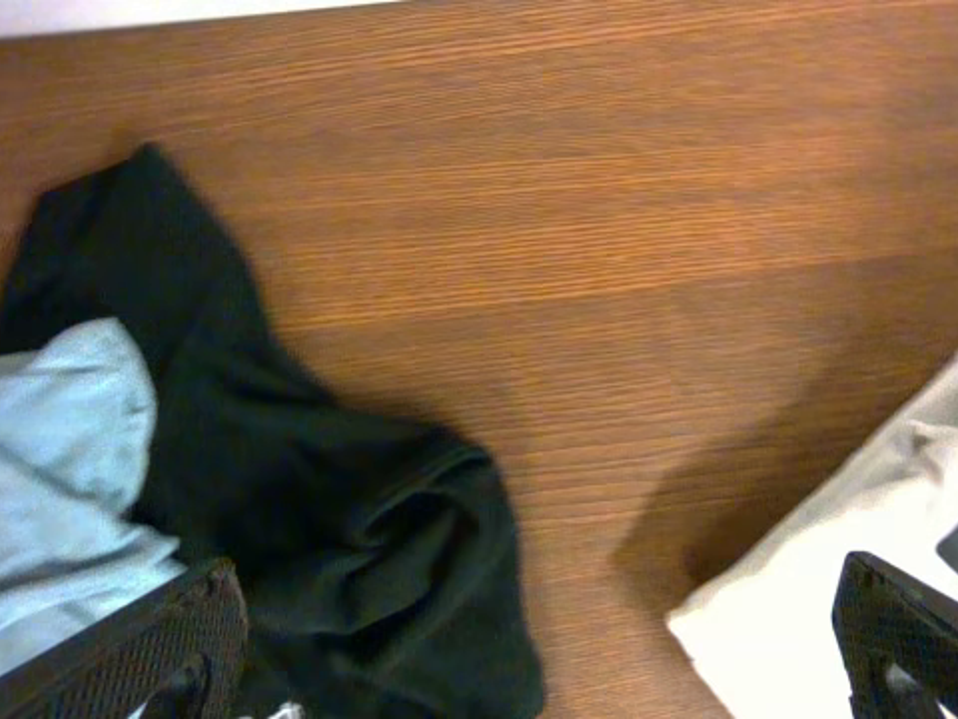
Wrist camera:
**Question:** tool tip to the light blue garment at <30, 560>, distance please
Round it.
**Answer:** Right now, the light blue garment at <30, 560> is 9 in from the gripper tips.

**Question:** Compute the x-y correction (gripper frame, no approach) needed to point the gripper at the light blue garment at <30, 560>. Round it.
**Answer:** The in-plane displacement from the gripper axis to the light blue garment at <30, 560> amounts to 7 in left and 4 in down.

